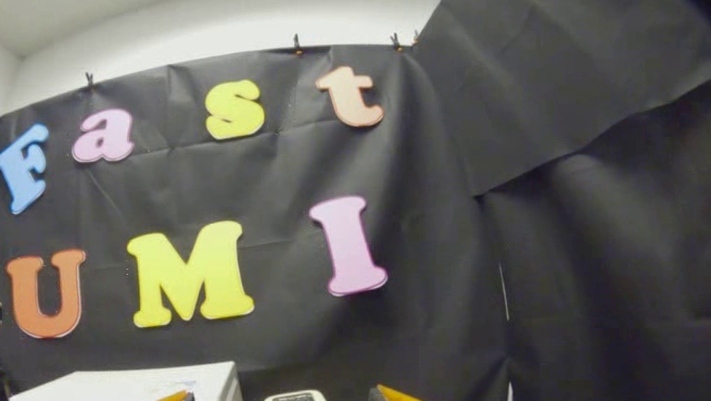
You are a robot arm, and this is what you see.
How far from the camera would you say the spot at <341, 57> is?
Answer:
Its depth is about 127.2 centimeters.
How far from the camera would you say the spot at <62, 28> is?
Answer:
Its depth is about 154.6 centimeters.
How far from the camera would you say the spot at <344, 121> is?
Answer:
Its depth is about 113.5 centimeters.
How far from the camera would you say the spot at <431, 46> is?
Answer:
Its depth is about 119.1 centimeters.
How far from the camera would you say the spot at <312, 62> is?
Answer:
Its depth is about 124.6 centimeters.
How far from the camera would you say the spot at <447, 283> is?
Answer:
Its depth is about 96.8 centimeters.
